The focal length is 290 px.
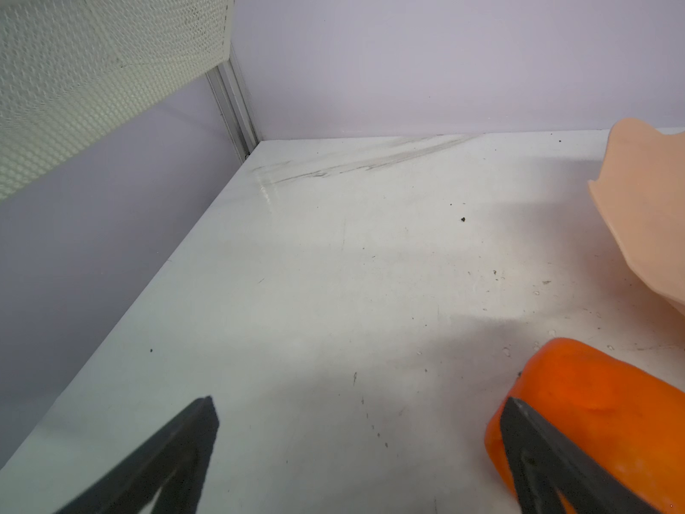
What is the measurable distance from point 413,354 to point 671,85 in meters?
0.43

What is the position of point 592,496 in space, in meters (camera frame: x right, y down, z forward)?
(0.052, 0.047, 0.057)

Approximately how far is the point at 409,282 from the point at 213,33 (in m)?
0.22

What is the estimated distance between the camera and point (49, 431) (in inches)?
7.71

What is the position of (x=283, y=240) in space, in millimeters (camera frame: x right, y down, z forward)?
(-55, -15, 281)

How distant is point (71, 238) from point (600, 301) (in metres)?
0.41

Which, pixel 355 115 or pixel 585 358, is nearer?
pixel 585 358

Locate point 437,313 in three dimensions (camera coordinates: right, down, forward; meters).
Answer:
(0.067, 0.037, 0.200)

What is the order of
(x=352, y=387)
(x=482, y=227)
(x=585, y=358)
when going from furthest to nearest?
(x=482, y=227) → (x=352, y=387) → (x=585, y=358)

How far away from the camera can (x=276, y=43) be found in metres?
0.38

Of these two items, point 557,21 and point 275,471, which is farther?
point 557,21

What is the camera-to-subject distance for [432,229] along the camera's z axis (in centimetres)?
25.6

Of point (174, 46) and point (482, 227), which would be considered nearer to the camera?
point (174, 46)

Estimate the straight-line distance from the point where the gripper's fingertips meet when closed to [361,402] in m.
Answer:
0.08

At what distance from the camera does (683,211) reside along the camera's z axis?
0.19 m

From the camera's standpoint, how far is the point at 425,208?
0.28 metres

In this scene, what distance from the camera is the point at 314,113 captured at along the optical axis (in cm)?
43.3

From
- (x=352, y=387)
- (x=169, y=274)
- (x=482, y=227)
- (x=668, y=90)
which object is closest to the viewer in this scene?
(x=352, y=387)

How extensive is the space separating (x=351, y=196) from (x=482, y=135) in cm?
18.9

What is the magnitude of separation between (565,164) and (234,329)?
0.35 m

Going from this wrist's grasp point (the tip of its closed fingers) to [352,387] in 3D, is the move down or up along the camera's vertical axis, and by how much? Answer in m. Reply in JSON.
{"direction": "down", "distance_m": 0.025}

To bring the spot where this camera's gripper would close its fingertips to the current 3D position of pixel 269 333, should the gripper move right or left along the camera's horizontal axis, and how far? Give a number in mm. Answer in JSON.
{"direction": "left", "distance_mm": 58}

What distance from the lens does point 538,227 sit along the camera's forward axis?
9.30 inches

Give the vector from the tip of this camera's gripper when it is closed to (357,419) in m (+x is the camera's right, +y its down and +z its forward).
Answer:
(0.003, 0.037, 0.072)

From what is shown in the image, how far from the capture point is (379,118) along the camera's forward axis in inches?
16.23

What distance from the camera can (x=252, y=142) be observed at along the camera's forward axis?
0.46 m

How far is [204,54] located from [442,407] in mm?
263
